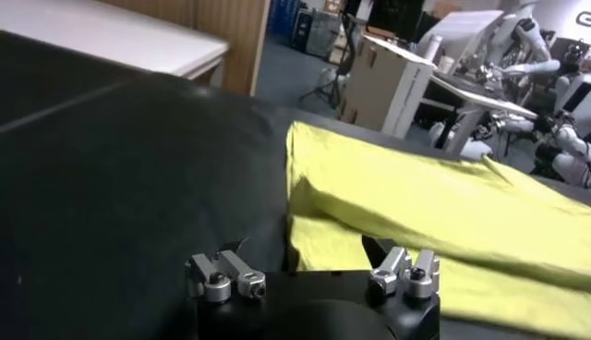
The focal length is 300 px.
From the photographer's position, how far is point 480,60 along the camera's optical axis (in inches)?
102.33

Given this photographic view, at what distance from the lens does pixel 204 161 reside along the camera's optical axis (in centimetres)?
35.4

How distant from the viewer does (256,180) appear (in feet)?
1.141

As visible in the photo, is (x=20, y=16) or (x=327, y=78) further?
(x=327, y=78)

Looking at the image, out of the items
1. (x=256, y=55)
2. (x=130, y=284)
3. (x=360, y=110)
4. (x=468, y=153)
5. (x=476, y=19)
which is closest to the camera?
(x=130, y=284)

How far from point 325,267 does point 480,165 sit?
436mm

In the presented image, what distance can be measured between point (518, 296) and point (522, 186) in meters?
0.323

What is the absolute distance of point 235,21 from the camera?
1040 millimetres

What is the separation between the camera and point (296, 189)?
316mm

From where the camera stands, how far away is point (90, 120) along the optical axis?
36.8 centimetres

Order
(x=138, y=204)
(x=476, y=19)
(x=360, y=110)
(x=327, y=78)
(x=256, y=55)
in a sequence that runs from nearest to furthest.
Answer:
(x=138, y=204) → (x=256, y=55) → (x=360, y=110) → (x=476, y=19) → (x=327, y=78)

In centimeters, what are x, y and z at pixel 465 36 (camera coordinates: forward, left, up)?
(214.9, -121.8, 95.8)

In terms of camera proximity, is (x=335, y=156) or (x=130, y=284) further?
(x=335, y=156)

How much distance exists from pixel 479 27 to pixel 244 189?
242.5 cm

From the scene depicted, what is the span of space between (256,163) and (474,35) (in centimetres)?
231.2

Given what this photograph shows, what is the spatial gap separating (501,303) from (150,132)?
1.378 ft

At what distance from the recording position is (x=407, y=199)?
397 mm

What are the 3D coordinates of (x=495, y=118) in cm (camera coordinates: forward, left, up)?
(203.8, -135.5, 35.2)

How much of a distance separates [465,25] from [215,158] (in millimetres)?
2592

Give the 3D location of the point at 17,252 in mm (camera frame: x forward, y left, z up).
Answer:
(202, 187, -55)

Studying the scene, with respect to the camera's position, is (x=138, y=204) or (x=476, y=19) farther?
(x=476, y=19)

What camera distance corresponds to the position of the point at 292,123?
51.9cm

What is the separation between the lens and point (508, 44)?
95.62 inches
